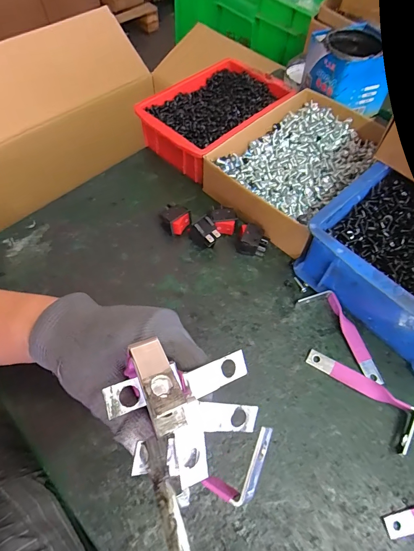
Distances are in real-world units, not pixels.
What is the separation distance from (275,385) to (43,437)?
214 millimetres

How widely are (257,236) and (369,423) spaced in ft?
0.712

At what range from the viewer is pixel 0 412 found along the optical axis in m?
0.417

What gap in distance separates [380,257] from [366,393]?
0.140 meters

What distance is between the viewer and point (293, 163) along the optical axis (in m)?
0.448

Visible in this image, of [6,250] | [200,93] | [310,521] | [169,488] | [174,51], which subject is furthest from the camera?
[174,51]

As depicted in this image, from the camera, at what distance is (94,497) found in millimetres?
272

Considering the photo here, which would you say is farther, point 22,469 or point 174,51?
point 174,51

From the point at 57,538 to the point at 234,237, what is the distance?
34.1 centimetres

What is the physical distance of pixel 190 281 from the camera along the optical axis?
1.240ft

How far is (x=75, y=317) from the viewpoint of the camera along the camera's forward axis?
21.8 cm

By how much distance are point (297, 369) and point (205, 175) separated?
0.253 m

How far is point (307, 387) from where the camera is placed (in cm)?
32.1

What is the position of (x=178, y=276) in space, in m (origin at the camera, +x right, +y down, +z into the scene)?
(-0.032, 0.001, 0.381)

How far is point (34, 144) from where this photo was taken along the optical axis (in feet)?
2.296

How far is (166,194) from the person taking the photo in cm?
44.5

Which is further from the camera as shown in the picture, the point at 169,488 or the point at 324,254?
the point at 324,254

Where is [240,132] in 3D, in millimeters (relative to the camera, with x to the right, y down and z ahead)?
(42, -180, 423)

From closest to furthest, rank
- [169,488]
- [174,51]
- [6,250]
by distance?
1. [169,488]
2. [6,250]
3. [174,51]

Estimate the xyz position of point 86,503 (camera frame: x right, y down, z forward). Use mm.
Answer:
(-97, 184, 271)

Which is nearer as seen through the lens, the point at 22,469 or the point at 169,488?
the point at 169,488

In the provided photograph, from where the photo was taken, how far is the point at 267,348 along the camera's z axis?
1.117ft

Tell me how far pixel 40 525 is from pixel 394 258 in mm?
420
